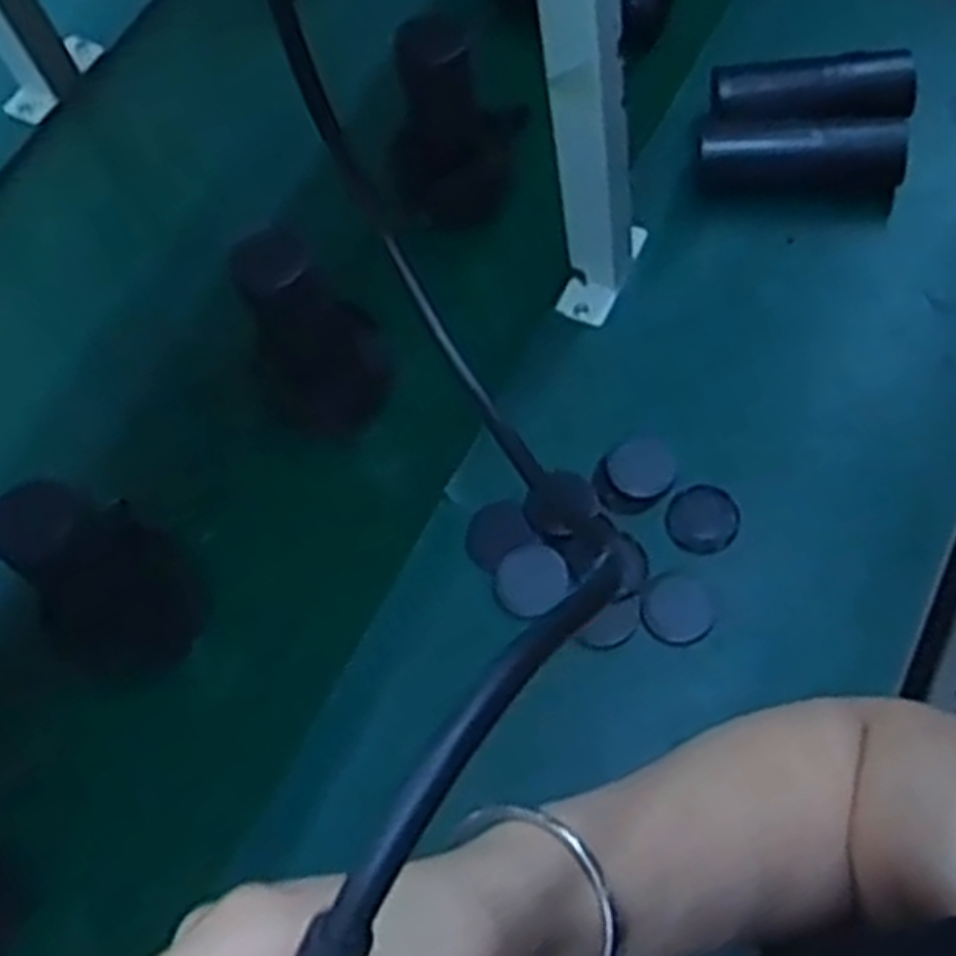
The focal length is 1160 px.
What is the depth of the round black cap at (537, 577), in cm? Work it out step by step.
Opposite edges: (493, 581), (572, 581)
Real size ≈ 5.4 cm
Size in pixels = 572 − 493 = 79 px
Distance = focal length × real size ÷ size in pixels = 1160 × 5.4 ÷ 79 = 79.3 cm
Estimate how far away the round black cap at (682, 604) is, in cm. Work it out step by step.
Opposite edges: (641, 609), (716, 609)
Real size ≈ 5.1 cm
Size in pixels = 716 − 641 = 75 px
Distance = focal length × real size ÷ size in pixels = 1160 × 5.1 ÷ 75 = 78.9 cm
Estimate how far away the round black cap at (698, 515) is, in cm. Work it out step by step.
Opposite edges: (664, 519), (740, 519)
Real size ≈ 5.4 cm
Size in pixels = 740 − 664 = 76 px
Distance = focal length × real size ÷ size in pixels = 1160 × 5.4 ÷ 76 = 82.4 cm
